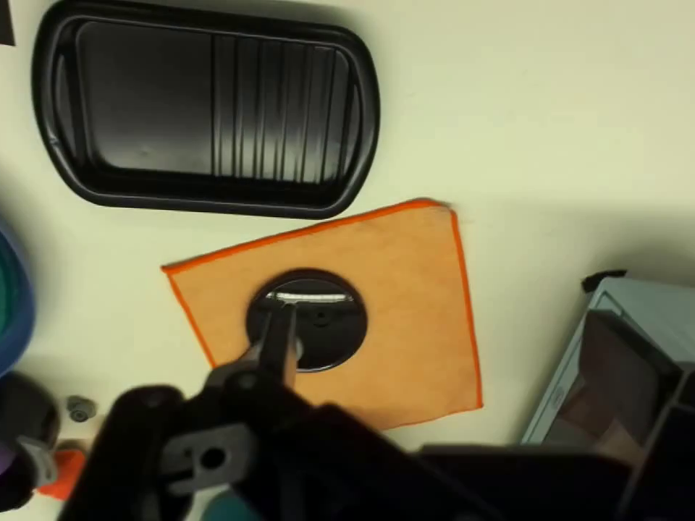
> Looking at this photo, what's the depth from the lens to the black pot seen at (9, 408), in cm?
49.7 centimeters
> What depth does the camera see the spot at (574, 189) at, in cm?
49.6 centimeters
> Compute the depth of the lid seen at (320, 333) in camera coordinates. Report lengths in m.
0.531 meters
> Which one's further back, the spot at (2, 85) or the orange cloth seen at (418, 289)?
The orange cloth seen at (418, 289)
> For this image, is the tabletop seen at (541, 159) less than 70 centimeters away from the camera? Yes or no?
Yes
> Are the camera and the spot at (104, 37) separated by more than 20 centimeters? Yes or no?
Yes
